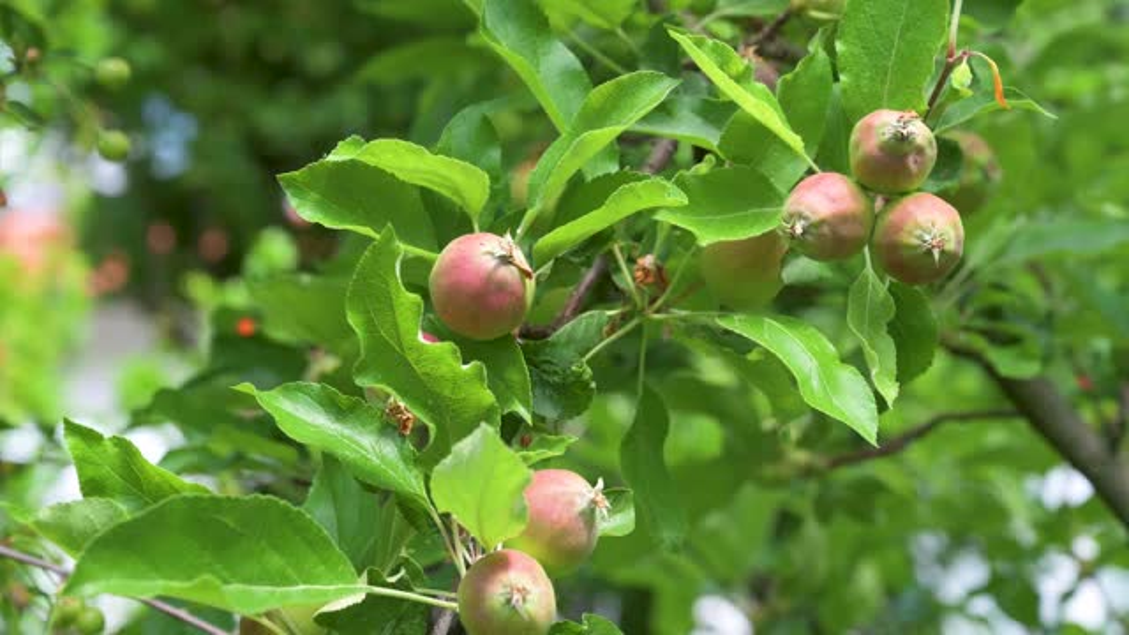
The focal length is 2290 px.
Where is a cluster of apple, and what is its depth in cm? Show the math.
Position in the image: (852, 219)
Opposite edges: (708, 283), (934, 163)
Apparent size = sqrt((934 - 708)**2 + (283 - 163)**2) = 256 px
Actual size ~ 8.7 cm
Distance = focal length * actual size / apparent size = 2290 * 8.7 / 256 = 77.8 cm
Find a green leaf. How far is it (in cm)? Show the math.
Position in the image: (219, 554)
Opposite edges: (85, 554), (346, 558)
Apparent size = sqrt((346 - 85)**2 + (558 - 554)**2) = 261 px
Actual size ~ 7.8 cm
Distance = focal length * actual size / apparent size = 2290 * 7.8 / 261 = 68.4 cm
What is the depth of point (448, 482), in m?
0.704
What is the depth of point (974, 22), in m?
0.943
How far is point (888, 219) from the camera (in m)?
0.785
